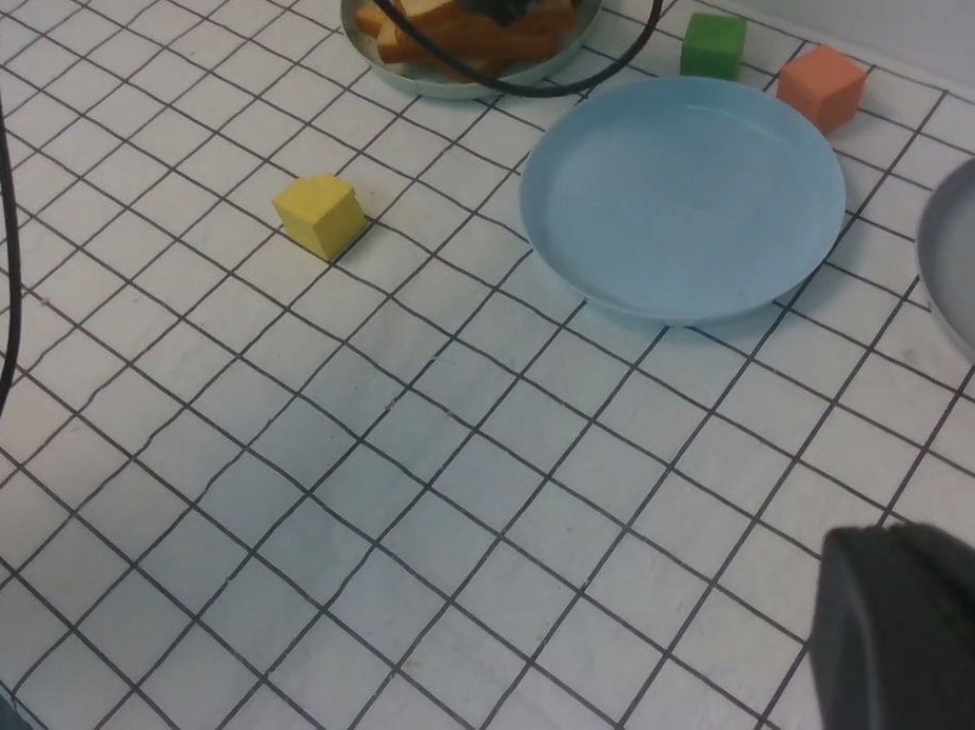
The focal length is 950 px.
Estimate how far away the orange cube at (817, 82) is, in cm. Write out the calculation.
Actual size ≈ 5.0 cm
Edges: (791, 62), (856, 111)
Apparent size = √((856 − 791)² + (111 − 62)²) = 81 px
Distance from the camera = focal length × actual size ÷ apparent size = 950 × 5.0 ÷ 81 = 58.6 cm
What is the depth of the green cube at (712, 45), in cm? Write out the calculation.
Actual size ≈ 3.8 cm
Edges: (708, 76), (717, 15)
Apparent size = √((717 − 708)² + (76 − 15)²) = 62 px
Distance from the camera = focal length × actual size ÷ apparent size = 950 × 3.8 ÷ 62 = 58.2 cm
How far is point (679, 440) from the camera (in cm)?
49.8
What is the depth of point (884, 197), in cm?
56.8
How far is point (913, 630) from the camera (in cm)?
9.0
